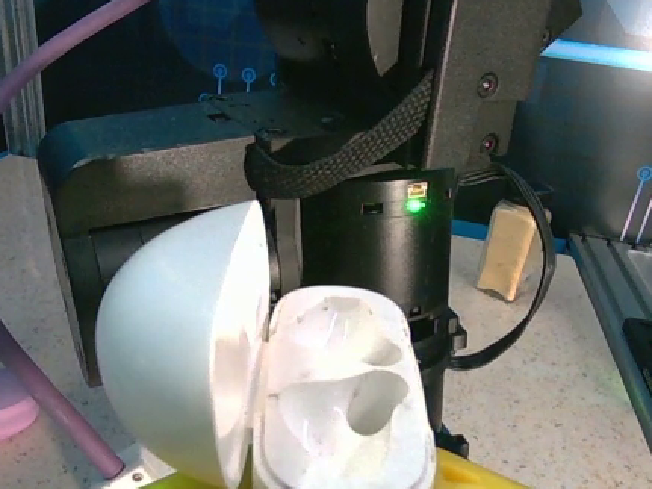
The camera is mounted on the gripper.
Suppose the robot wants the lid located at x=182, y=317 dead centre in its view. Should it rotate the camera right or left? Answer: left
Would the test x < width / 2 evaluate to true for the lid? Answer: yes
